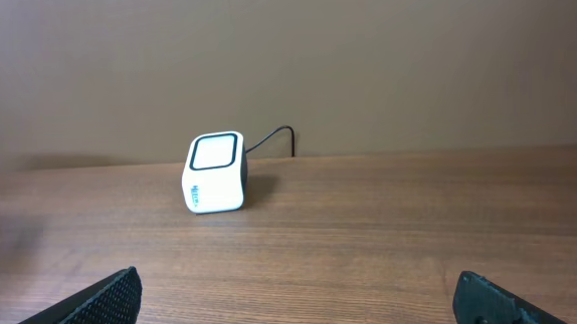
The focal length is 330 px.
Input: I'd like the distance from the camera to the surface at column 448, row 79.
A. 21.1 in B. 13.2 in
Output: A.
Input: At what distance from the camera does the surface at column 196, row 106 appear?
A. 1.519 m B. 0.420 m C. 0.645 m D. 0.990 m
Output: C.
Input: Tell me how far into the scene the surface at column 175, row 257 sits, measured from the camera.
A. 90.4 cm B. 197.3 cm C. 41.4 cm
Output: C.
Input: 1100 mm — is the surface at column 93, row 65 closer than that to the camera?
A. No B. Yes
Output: B.
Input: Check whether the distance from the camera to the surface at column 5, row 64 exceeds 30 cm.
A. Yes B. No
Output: A.
